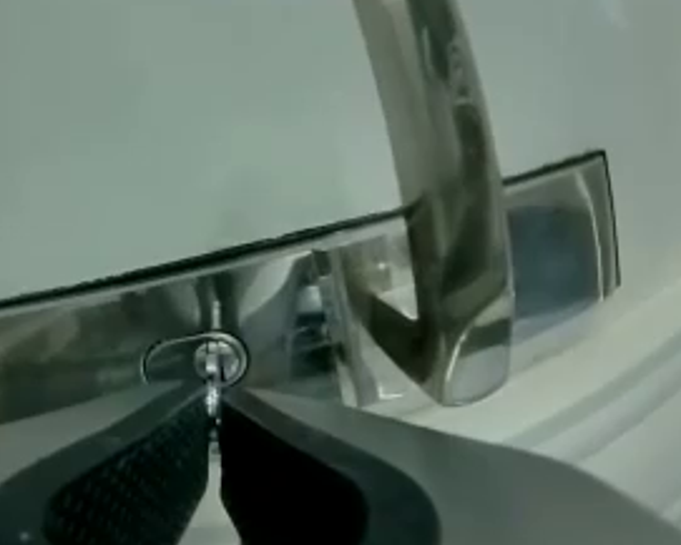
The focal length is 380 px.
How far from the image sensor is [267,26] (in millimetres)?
124

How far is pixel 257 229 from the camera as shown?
13.6 centimetres

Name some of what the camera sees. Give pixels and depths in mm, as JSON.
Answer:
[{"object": "small silver key", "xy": [217, 370], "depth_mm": 138}, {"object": "steel lock plate", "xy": [54, 337], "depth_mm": 114}, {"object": "lever handle", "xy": [425, 164], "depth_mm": 86}]

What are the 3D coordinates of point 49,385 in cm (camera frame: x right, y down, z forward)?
(-10.6, 4.8, 11.6)

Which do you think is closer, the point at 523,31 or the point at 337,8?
the point at 337,8

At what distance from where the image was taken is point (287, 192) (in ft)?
0.45

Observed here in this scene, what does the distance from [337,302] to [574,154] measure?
130 millimetres

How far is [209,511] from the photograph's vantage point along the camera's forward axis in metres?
0.13

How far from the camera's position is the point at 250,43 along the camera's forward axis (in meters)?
0.12

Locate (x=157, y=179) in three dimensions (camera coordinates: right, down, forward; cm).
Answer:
(-6.6, -3.3, 12.3)

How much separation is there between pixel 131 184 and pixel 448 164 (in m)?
0.11

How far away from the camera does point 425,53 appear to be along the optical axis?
75 millimetres

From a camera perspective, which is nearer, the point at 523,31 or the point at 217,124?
the point at 217,124

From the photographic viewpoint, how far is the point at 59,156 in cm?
11.1

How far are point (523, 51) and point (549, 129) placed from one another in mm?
37

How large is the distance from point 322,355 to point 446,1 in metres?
0.12

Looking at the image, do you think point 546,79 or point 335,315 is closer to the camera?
point 335,315

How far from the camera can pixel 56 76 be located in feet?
0.34
